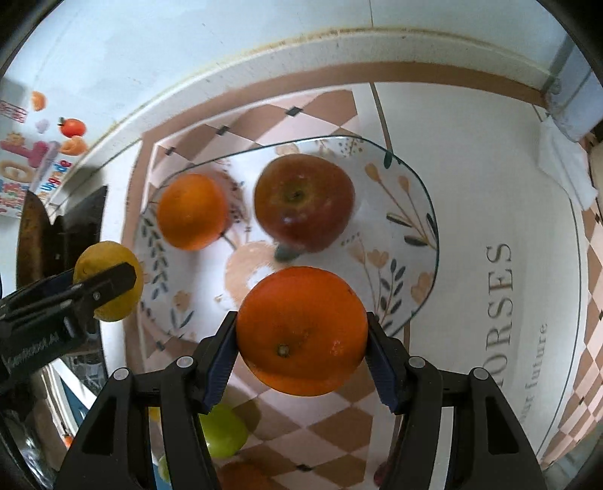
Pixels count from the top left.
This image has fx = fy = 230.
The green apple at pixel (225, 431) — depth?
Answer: 15 centimeters
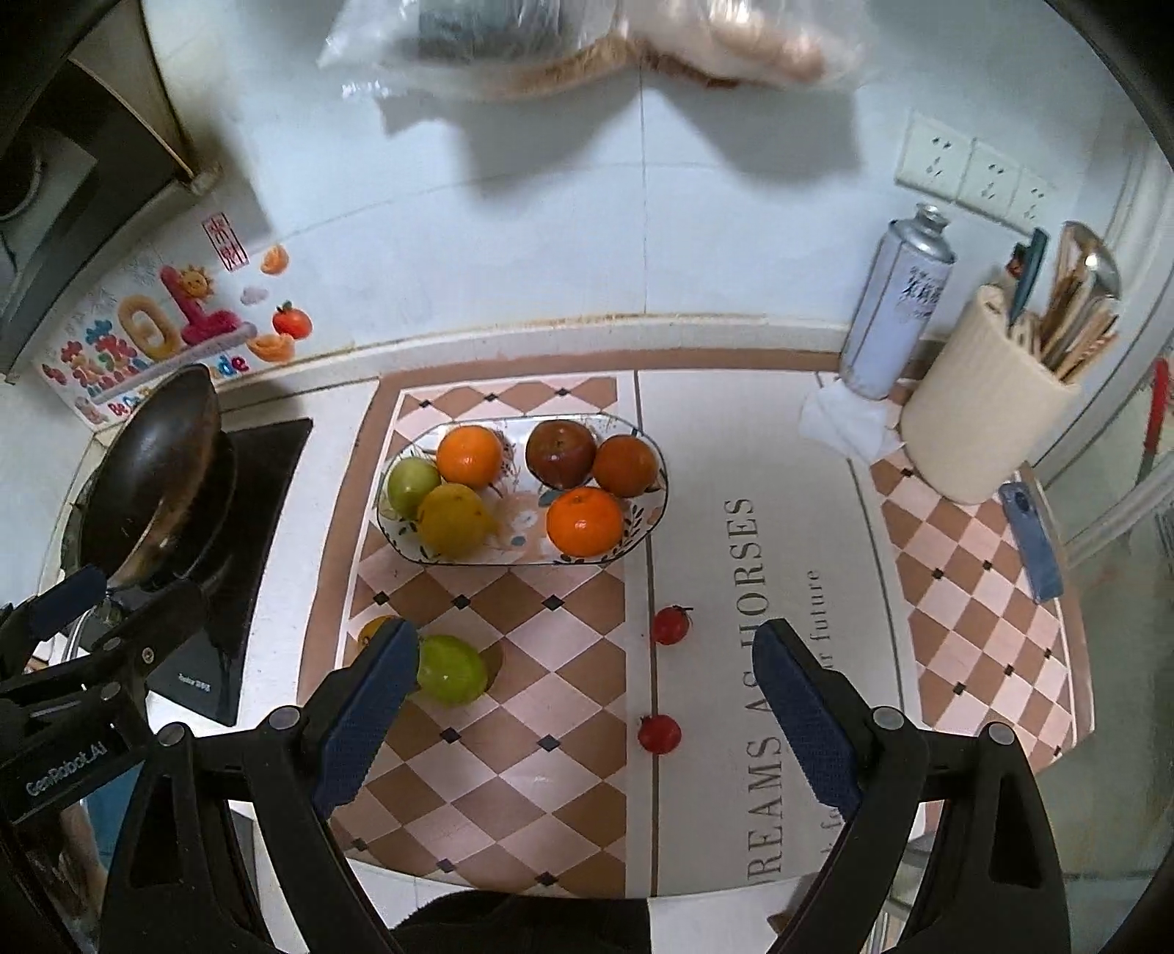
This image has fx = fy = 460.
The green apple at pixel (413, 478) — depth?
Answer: 39 centimeters
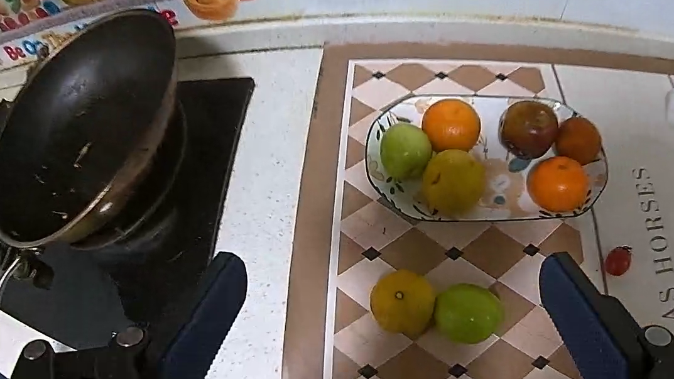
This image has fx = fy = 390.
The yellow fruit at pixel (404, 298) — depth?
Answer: 30 centimeters
